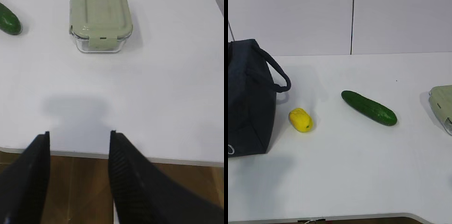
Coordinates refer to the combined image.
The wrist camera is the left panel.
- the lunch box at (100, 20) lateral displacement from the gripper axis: Right by 4.2 centimeters
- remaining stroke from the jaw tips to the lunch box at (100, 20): 31.8 centimeters
